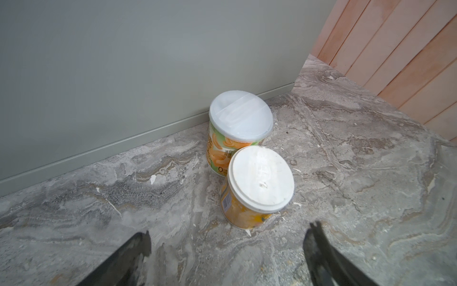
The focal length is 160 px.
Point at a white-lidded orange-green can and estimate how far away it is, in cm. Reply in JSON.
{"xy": [240, 113], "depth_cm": 18.2}
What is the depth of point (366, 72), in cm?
52.9
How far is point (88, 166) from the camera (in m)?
0.210
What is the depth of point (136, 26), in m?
0.144
